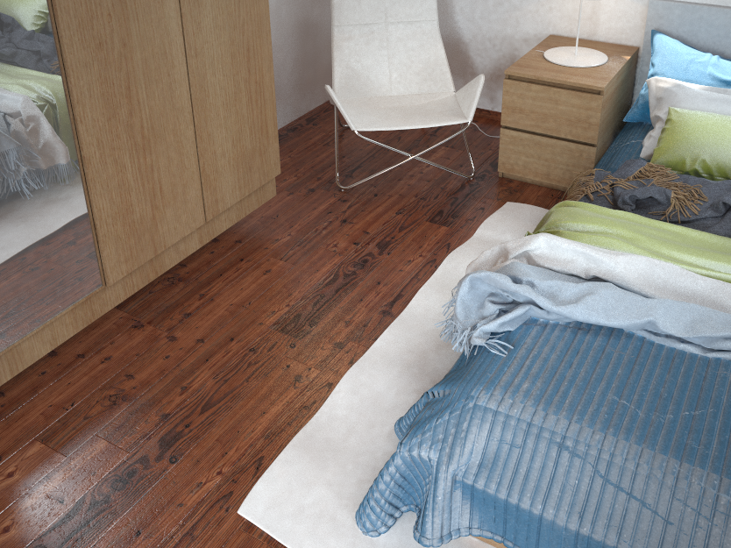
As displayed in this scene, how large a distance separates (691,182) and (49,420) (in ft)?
7.05

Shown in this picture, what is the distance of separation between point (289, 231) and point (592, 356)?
1462 mm

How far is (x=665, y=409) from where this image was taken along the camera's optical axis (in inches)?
71.8

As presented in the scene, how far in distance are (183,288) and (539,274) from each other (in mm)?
1296

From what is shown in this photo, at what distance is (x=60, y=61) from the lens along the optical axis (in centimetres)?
199

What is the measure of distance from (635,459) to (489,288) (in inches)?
23.5

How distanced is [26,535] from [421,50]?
253 centimetres

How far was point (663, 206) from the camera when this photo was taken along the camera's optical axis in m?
2.49

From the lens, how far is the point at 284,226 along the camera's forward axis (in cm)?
312

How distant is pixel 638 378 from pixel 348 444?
0.77 m

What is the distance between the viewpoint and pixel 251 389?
2353 millimetres

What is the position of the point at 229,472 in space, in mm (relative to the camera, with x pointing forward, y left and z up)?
(2105, 352, -504)

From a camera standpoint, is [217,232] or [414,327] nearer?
[414,327]

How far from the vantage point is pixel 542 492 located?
1.74m

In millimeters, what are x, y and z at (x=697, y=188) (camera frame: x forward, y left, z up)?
(2485, -1094, 277)

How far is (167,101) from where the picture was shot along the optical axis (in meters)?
2.36

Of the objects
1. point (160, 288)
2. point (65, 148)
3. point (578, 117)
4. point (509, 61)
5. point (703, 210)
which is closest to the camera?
point (65, 148)

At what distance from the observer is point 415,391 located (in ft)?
7.50

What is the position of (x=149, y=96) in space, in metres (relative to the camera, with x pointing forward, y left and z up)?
(2.29, 0.66, 0.54)

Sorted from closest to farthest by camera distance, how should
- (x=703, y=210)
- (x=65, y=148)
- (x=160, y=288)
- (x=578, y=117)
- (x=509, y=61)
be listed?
(x=65, y=148)
(x=703, y=210)
(x=160, y=288)
(x=578, y=117)
(x=509, y=61)

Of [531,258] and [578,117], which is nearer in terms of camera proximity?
[531,258]

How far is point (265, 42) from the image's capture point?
2.68m
